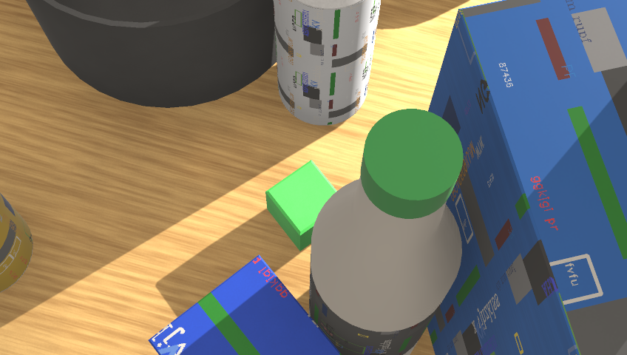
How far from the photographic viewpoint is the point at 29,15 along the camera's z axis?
554 millimetres

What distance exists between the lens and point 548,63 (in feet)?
0.97

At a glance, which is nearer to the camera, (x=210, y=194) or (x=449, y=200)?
(x=449, y=200)

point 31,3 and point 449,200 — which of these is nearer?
point 449,200

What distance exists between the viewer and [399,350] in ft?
1.37

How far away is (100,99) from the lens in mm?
534

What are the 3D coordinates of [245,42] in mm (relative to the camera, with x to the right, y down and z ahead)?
(-37, -73, 490)

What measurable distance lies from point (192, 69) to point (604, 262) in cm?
28.0

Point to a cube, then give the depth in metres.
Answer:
(299, 202), 0.479 metres

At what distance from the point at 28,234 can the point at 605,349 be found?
1.085ft

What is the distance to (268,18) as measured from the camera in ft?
1.60

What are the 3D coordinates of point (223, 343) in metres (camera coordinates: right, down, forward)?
(-0.040, 0.075, 0.407)

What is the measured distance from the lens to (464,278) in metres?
0.38

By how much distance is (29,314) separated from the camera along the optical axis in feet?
1.59

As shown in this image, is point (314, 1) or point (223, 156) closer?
point (314, 1)

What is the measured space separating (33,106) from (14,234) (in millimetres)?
99

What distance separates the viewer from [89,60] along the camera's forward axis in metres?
0.49

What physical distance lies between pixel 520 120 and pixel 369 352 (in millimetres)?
161
